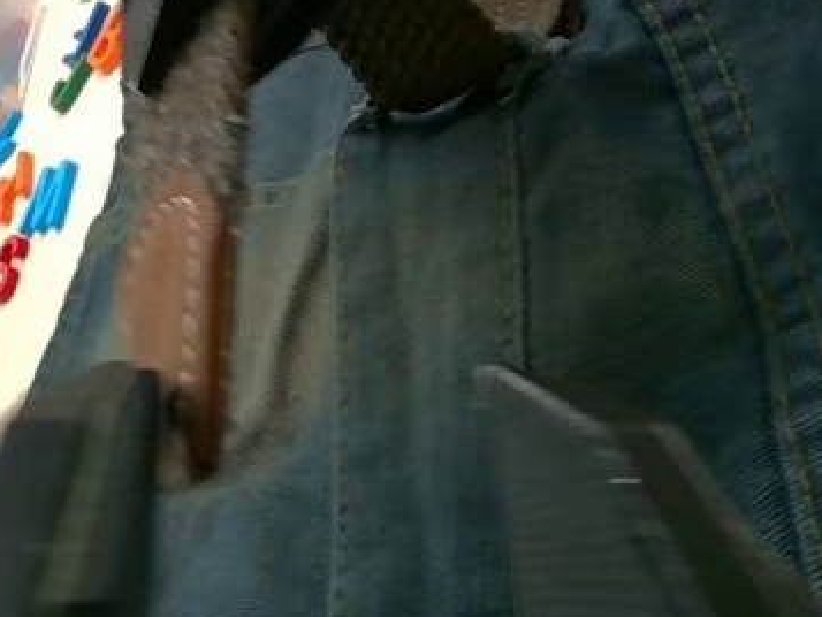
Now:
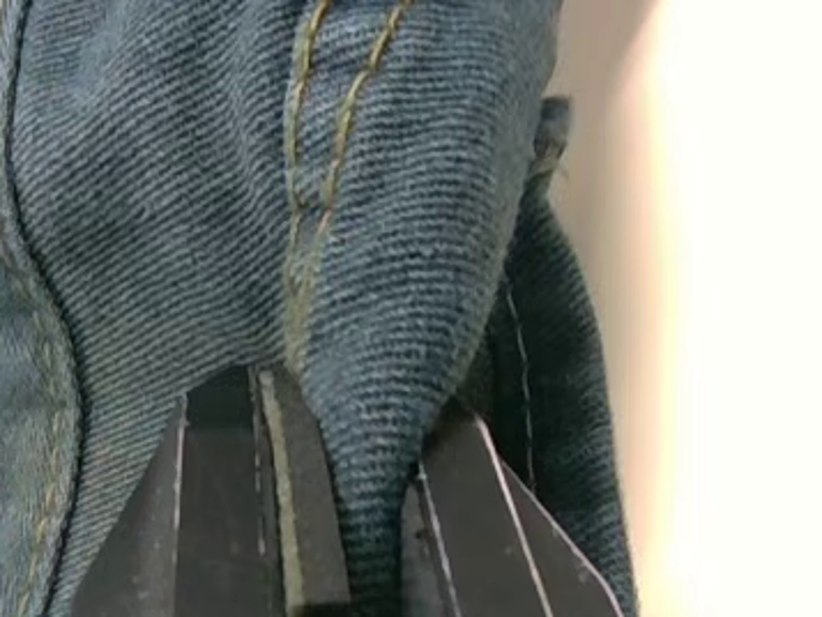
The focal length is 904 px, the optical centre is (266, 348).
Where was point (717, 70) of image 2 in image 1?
out of view
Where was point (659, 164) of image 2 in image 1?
out of view
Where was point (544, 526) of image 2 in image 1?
on the gripper
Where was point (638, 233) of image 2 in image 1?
out of view
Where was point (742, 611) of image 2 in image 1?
out of view
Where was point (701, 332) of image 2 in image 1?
out of view
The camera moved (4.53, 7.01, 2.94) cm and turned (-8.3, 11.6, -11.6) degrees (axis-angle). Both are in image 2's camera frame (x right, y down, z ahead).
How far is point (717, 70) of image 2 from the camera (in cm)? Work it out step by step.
Match in image 1: out of view, so can't triangulate
Depth by eye ≈ 10.3 cm
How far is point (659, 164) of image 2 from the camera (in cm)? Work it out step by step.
Match in image 1: out of view, so can't triangulate
Depth by eye ≈ 10.0 cm
